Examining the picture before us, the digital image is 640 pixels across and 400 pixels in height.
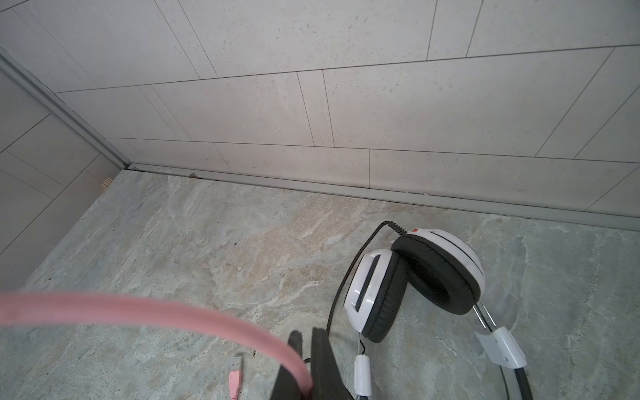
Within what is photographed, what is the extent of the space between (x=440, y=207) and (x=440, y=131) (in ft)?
0.39

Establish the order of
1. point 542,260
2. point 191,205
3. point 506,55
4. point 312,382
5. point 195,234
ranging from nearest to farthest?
point 312,382 < point 506,55 < point 542,260 < point 195,234 < point 191,205

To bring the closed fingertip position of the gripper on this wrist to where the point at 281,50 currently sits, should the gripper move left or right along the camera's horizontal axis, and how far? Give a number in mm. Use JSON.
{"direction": "left", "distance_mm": 33}

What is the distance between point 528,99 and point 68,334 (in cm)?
76.5

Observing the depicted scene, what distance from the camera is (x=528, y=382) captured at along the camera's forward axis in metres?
0.24

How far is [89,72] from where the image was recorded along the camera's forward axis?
1.422 ft

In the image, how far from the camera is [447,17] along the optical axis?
0.704ft

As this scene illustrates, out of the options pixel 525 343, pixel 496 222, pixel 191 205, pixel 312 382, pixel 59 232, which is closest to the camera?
pixel 312 382

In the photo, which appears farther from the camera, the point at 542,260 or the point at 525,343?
the point at 542,260

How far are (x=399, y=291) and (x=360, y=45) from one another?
257mm

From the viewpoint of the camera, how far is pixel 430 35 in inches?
9.02

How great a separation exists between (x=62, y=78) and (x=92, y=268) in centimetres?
37.9

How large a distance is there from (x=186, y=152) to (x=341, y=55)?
448mm

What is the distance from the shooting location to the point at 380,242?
1.171ft

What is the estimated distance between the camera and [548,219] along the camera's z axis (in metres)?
0.32

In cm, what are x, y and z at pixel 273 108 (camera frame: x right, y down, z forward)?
(-5.8, -16.3, 36.8)

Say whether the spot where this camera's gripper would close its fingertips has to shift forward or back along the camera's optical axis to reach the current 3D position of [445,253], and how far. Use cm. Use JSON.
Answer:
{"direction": "forward", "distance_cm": 13.6}

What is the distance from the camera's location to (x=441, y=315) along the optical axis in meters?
0.29

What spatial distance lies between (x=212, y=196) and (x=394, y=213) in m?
0.38

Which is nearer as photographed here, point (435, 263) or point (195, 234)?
point (435, 263)

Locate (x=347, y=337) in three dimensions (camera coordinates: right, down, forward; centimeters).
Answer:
(5.3, 15.3, 30.1)

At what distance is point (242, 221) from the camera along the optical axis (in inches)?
17.52

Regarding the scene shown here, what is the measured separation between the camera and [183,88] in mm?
393

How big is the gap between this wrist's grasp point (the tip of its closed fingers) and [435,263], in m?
0.19

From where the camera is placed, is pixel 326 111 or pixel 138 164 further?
pixel 138 164

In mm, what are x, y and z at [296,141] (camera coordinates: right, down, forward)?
(-22, -125, 410)

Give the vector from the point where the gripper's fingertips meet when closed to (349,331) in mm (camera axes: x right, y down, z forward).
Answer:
(57, 96, 210)
